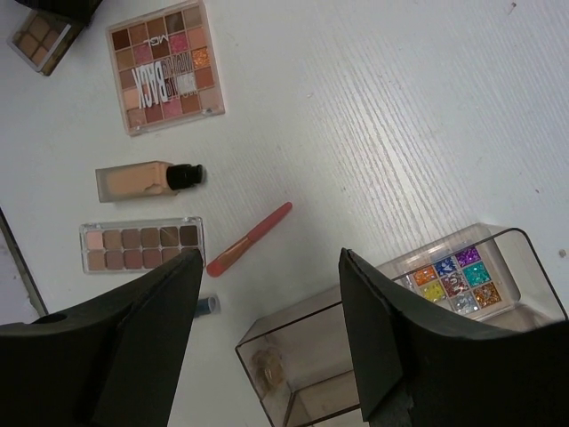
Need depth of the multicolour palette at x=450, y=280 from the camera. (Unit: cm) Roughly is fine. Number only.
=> 30
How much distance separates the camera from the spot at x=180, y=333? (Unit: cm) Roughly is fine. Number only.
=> 12
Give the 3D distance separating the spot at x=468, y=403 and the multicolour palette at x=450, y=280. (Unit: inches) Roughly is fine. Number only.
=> 11
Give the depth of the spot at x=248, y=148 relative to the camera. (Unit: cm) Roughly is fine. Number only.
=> 33
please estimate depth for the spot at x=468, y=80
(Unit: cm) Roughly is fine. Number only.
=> 29
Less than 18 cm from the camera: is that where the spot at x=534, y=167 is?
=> no
